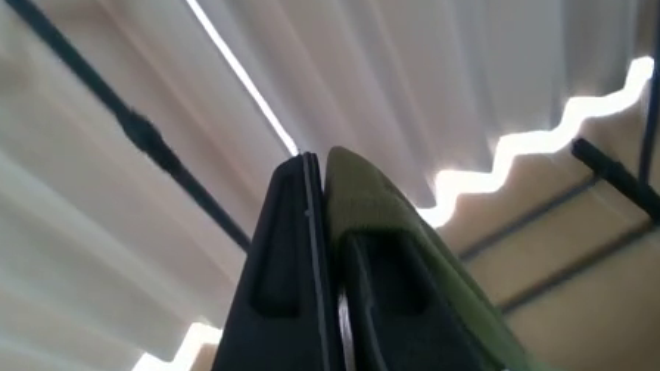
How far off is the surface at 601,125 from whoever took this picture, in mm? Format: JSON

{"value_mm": 1252}

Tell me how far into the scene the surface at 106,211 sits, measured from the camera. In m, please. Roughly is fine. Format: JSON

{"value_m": 0.90}

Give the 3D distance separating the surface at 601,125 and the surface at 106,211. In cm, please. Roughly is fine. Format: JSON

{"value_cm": 117}

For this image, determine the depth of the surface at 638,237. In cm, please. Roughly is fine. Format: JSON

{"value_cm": 107}

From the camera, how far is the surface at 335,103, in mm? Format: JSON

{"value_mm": 969}

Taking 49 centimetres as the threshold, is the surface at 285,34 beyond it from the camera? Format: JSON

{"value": true}

